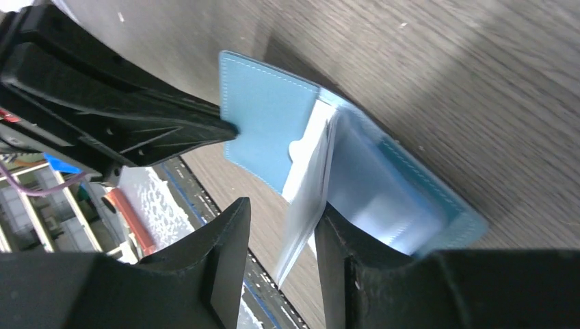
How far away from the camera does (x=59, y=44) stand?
0.501 feet

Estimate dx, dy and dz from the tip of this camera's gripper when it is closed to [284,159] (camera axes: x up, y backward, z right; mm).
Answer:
(24, -52, 1)

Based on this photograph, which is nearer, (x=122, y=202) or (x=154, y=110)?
(x=154, y=110)

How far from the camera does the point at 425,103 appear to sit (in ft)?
0.410

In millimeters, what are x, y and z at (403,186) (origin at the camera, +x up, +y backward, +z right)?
(-9, -145, 58)

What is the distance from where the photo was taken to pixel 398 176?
0.482 feet

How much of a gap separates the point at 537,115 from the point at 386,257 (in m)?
0.077

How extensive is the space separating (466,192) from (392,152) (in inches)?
1.43

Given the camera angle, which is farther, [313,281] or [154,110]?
[313,281]

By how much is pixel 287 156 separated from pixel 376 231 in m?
0.073

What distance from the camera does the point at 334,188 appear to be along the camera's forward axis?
0.577 ft

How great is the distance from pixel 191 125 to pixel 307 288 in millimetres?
176

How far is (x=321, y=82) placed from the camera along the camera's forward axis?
0.528 feet

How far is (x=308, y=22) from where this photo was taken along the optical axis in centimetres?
15.1

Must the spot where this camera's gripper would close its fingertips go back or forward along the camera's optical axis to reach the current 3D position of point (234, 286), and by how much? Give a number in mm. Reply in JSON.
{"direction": "back", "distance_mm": 46}

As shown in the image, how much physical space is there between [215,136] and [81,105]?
0.260 ft

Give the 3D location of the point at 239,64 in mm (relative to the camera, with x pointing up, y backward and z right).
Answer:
(57, -164, -26)

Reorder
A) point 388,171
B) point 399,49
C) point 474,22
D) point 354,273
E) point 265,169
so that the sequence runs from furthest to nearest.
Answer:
point 265,169
point 388,171
point 399,49
point 474,22
point 354,273

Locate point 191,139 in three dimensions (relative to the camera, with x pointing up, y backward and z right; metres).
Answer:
(0.020, -0.210, -0.067)

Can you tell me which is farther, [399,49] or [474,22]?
[399,49]

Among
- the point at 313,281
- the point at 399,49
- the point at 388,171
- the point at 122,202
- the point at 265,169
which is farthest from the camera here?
the point at 122,202

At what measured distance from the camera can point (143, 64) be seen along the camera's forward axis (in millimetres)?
339

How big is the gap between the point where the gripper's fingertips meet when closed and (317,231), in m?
0.029

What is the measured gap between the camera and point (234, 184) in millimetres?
291

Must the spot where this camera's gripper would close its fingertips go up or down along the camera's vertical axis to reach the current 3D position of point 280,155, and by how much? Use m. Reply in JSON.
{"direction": "up", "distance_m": 0.027}

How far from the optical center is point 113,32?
0.372 meters

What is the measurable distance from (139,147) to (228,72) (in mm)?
91
